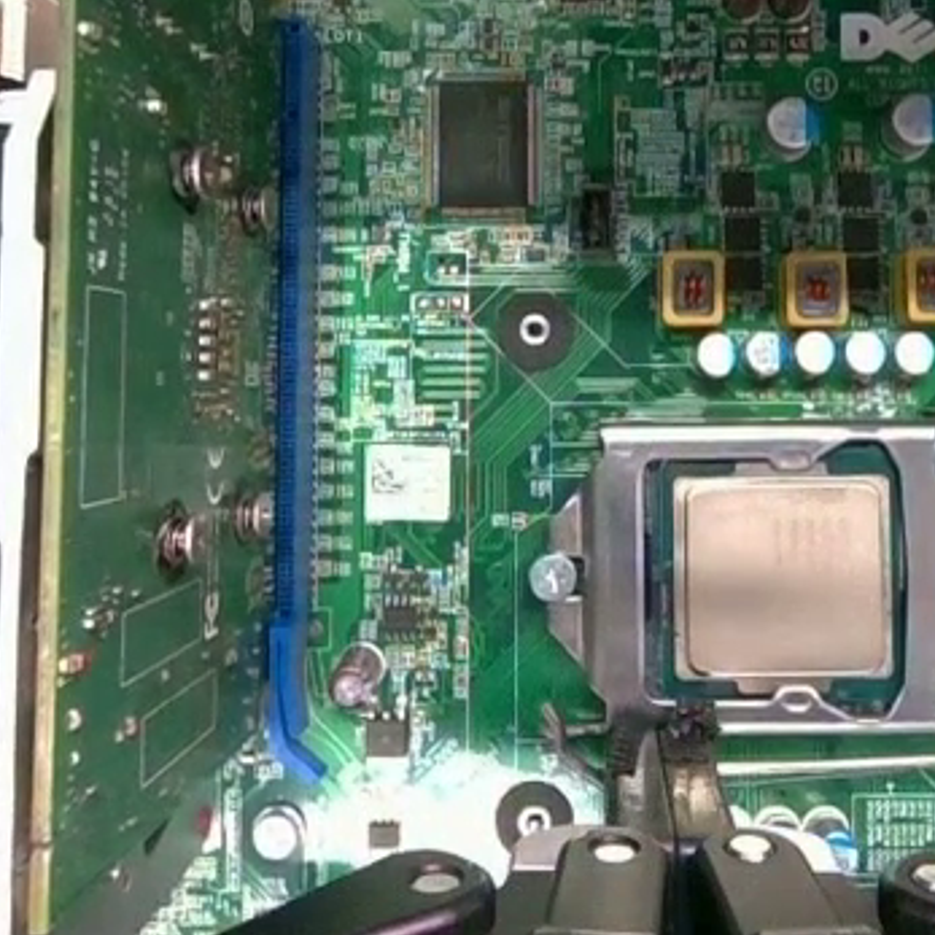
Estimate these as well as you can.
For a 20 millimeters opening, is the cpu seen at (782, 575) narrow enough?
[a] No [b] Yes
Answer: [a]
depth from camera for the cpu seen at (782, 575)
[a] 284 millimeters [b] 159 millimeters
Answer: [b]
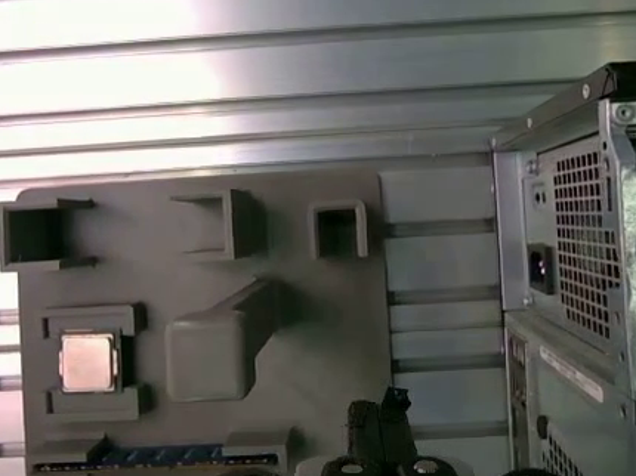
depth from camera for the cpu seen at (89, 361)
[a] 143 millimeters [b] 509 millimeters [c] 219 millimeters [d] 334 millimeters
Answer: [d]
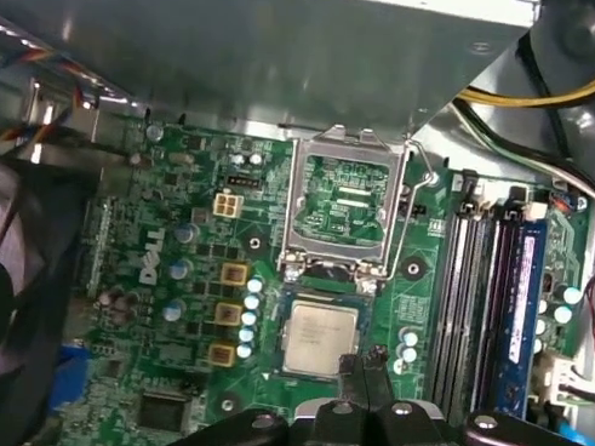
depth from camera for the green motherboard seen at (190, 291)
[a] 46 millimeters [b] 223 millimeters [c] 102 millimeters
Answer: [b]
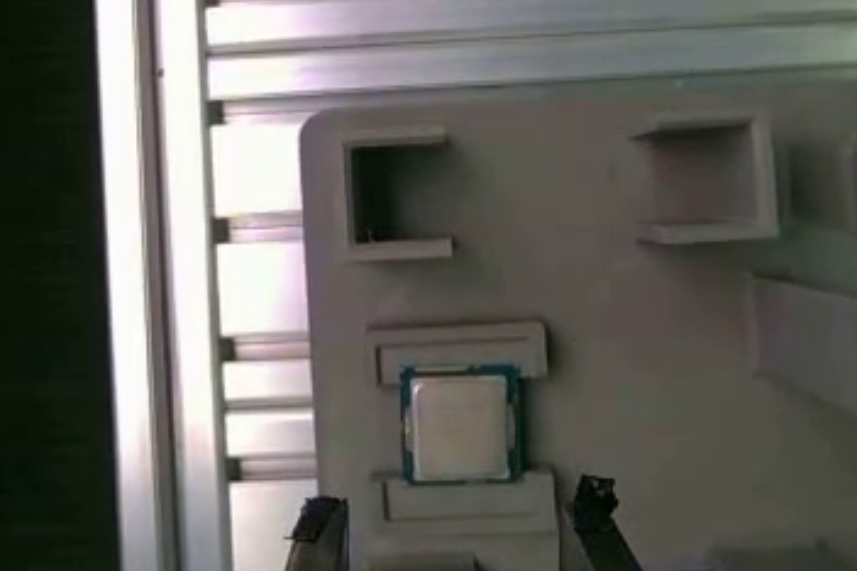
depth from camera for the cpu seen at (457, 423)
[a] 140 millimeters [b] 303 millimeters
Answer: [b]
